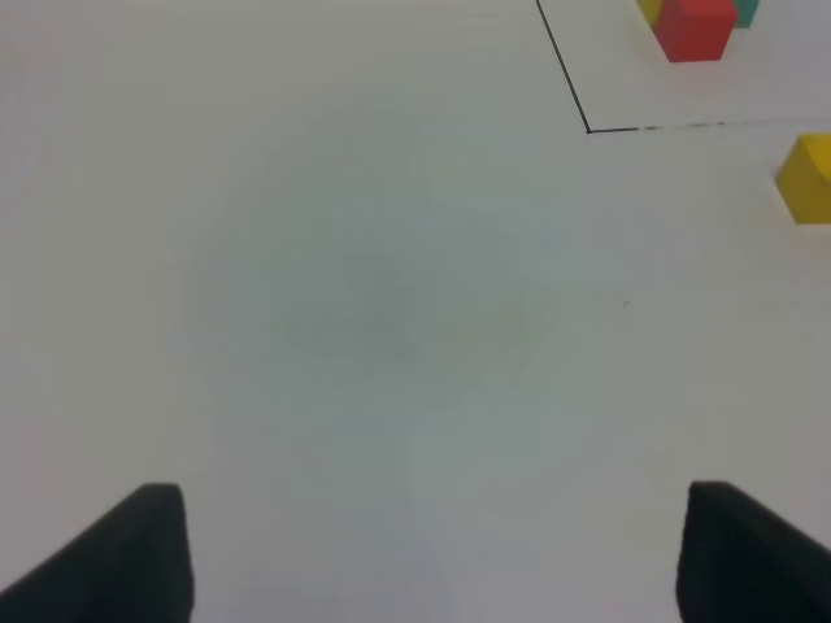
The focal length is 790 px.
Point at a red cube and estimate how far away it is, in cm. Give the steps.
Location: (694, 29)
Opposite edges: (656, 31), (731, 31)
Size in pixels = 731 - 656 = 75 px
True size ≈ 5.7 cm
Distance = focal length × true size / size in pixels = 790 × 5.7 / 75 = 60.0 cm
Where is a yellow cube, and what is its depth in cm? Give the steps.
Location: (803, 181)
Opposite edges: (803, 135), (803, 222)
Size in pixels = 222 - 135 = 87 px
True size ≈ 5.3 cm
Distance = focal length × true size / size in pixels = 790 × 5.3 / 87 = 48.1 cm
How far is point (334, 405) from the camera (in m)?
0.401
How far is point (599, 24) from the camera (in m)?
0.621
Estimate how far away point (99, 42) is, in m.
0.575
